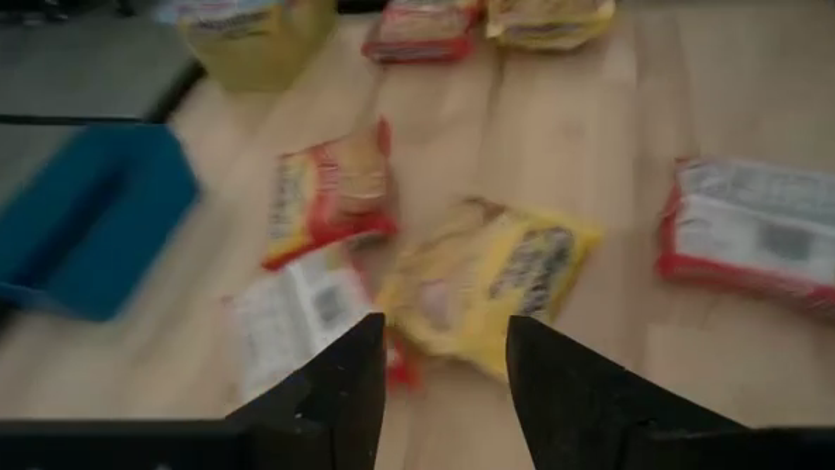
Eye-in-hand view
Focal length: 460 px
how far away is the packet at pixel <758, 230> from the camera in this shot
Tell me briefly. From the viewpoint of this photo, the packet at pixel <758, 230> is 11.7 inches away.
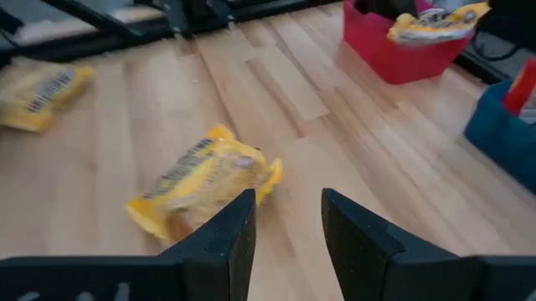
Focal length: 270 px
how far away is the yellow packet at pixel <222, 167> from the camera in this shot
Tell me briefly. From the viewpoint of this photo, the yellow packet at pixel <222, 167> is 11.0 inches away.
